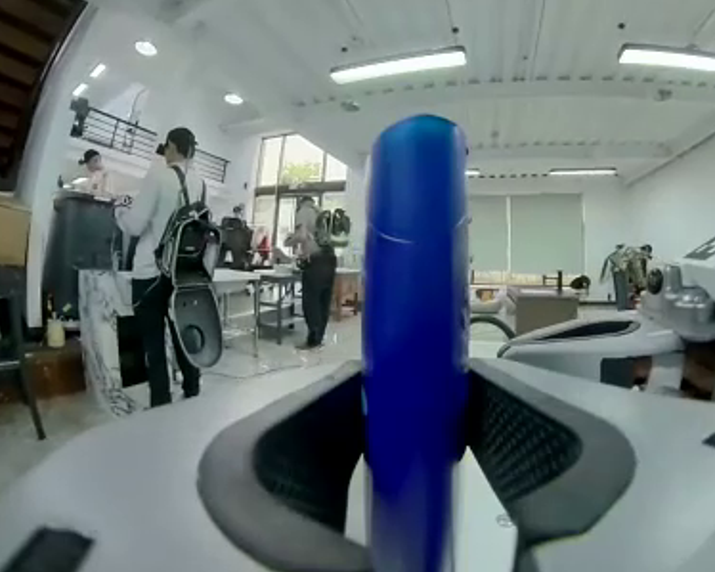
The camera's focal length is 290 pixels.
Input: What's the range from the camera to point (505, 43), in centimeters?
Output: 164.0 centimeters
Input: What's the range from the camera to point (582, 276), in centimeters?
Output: 418.6 centimeters
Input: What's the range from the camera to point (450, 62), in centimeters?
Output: 168.9 centimeters
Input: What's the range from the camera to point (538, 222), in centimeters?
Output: 431.3 centimeters
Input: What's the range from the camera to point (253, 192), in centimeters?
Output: 601.4 centimeters
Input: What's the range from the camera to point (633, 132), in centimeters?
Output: 249.5 centimeters
